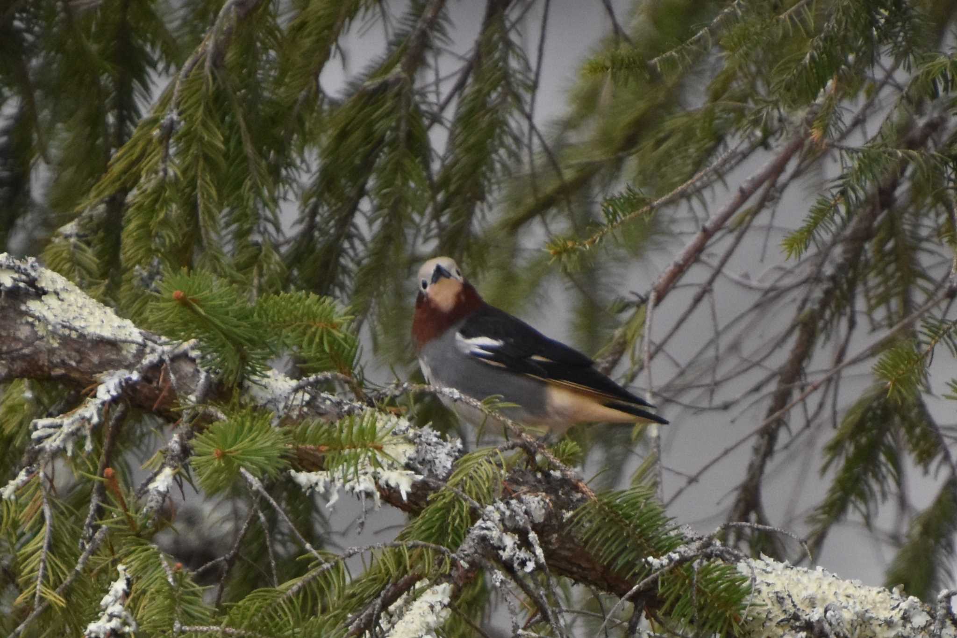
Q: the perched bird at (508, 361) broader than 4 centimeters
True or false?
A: true
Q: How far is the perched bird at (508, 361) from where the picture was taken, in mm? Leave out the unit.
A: 847
